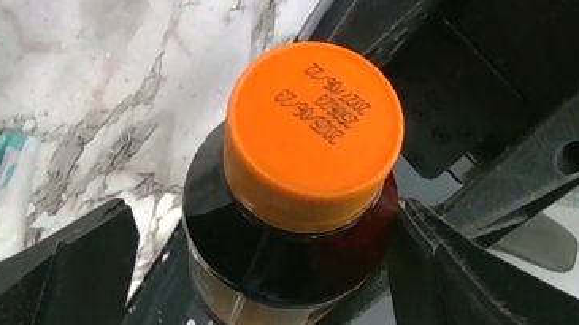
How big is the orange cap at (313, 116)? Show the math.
True span ≈ 3.1 cm
Opposite edges: (313, 43), (313, 232)
Apparent span = 232 − 43 = 189 px
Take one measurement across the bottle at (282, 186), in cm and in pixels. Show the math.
True span ≈ 4.2 cm
Opposite edges: (205, 142), (386, 245)
Apparent span = √((386 − 205)² + (245 − 142)²) = 208 px
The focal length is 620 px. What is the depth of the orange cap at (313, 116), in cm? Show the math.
Depth = focal length × true span / apparent span = 620 × 3.1 / 189 = 10.2 cm
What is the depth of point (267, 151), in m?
0.094
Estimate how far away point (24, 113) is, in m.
0.275
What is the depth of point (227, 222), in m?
0.117
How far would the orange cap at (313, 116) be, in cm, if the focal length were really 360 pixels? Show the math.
Depth = focal length × true span / apparent span = 360 × 3.1 / 189 = 5.9 cm
